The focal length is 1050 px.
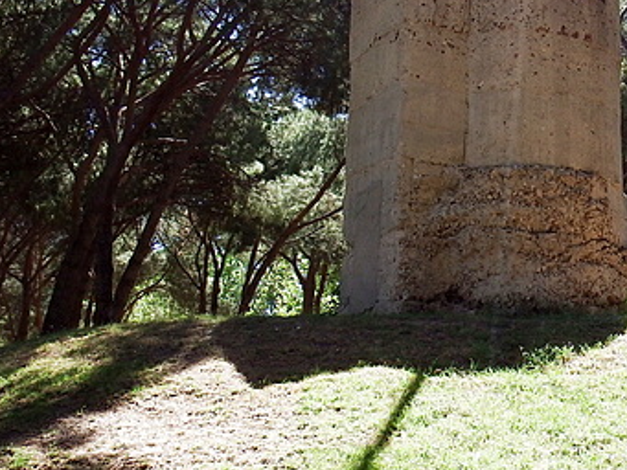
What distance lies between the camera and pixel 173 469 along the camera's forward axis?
5.49m

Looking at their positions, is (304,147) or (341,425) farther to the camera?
(304,147)

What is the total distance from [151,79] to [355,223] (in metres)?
6.91

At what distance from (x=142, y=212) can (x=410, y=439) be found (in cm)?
1235

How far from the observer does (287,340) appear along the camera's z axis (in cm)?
794

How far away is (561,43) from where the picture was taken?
29.9ft

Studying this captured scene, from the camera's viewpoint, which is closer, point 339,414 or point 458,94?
point 339,414

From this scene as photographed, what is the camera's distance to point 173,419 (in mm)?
6276

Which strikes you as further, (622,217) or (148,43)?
(148,43)

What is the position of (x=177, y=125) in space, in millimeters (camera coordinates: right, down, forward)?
(-2052, -1689, 16377)

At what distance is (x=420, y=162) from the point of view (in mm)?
9023

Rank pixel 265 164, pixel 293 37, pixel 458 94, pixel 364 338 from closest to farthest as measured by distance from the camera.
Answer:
pixel 364 338 < pixel 458 94 < pixel 293 37 < pixel 265 164

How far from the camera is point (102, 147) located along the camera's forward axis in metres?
17.2

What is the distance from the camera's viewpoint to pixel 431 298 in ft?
29.5

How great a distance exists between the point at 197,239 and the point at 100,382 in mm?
17715

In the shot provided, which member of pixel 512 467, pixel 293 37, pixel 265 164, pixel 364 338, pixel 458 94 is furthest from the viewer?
pixel 265 164

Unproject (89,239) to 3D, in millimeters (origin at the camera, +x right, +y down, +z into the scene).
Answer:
(-2655, 38, 13069)

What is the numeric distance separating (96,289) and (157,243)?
12704 millimetres

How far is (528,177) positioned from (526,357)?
2.16m

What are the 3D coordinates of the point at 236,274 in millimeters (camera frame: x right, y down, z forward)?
(-2525, 1298, 35970)

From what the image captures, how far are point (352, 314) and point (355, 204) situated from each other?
4.10 ft

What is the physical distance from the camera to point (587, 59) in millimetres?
9218

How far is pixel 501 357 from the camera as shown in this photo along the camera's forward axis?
718 centimetres
